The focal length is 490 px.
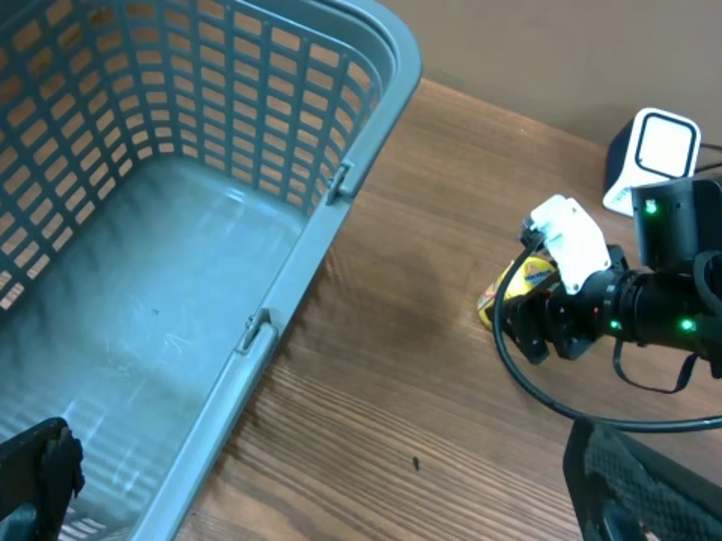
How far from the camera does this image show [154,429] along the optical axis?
1.406 feet

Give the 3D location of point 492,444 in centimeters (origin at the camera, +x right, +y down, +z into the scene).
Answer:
(13.4, 17.9, 51.2)

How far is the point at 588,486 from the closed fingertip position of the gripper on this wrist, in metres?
0.05

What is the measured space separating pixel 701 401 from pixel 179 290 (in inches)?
23.45

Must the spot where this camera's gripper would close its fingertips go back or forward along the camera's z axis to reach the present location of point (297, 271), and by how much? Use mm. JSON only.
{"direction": "forward", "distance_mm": 161}

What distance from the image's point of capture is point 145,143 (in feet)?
1.72

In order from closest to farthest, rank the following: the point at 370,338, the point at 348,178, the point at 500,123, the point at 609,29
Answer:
the point at 348,178
the point at 370,338
the point at 609,29
the point at 500,123

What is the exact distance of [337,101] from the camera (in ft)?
1.36

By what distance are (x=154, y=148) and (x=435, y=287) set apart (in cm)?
36.2

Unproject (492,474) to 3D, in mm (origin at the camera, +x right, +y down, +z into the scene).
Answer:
(131, 204, 498)

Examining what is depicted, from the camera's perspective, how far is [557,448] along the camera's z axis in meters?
0.52

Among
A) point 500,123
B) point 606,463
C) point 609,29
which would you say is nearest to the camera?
point 606,463

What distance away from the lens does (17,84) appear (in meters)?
0.35

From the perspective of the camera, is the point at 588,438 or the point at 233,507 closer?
the point at 588,438

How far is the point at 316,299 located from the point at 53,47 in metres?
0.34

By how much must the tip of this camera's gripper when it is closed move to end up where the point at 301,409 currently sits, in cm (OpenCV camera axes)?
(-5.2, 10.7, 39.5)

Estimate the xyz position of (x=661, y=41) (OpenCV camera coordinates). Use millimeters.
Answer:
(373, -286, 634)

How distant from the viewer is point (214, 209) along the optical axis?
1.780 ft

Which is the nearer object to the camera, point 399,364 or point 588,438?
point 588,438

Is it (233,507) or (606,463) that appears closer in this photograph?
(606,463)

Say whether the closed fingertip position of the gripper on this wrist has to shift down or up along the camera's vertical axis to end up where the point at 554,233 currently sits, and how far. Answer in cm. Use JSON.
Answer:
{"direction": "up", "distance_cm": 6.5}

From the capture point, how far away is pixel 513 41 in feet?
2.25

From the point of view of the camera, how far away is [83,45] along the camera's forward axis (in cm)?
39.7

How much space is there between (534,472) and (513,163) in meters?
0.41

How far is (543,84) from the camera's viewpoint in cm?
72.5

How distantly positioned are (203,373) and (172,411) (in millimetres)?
44

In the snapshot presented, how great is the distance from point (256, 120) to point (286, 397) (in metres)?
0.28
